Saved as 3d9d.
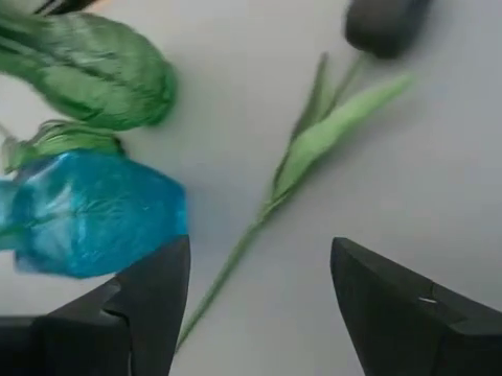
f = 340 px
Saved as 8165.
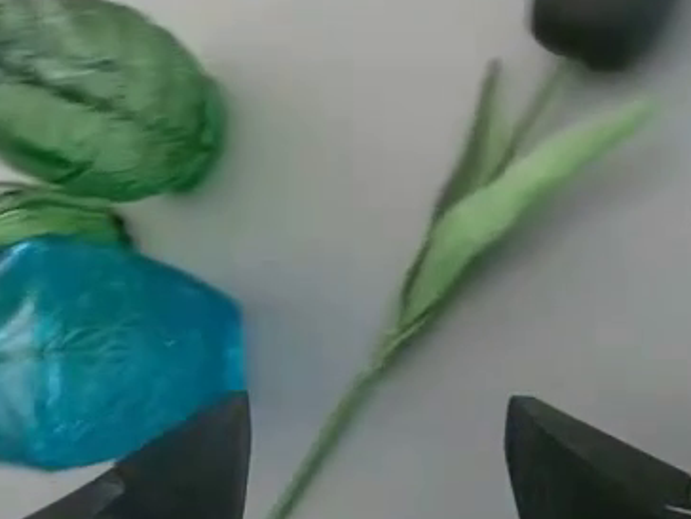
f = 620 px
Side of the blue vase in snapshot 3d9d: left.
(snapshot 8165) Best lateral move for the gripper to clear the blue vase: right.
